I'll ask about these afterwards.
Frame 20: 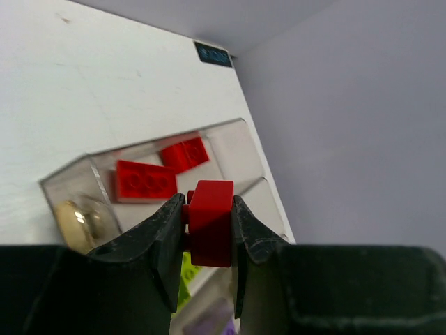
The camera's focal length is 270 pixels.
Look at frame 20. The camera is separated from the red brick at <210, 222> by 0.119 meters.
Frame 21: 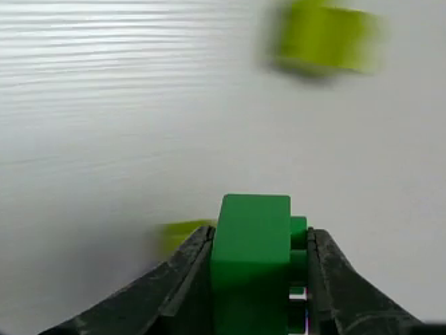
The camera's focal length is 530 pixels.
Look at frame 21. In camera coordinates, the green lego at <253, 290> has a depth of 0.125 meters.
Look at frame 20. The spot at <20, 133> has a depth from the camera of 0.189 meters.
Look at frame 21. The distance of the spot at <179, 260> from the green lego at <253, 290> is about 0.021 meters.
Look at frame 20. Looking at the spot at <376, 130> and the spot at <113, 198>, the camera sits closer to the spot at <113, 198>.
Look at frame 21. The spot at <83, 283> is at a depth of 0.285 meters.
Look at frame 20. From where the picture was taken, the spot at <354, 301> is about 0.030 meters away.
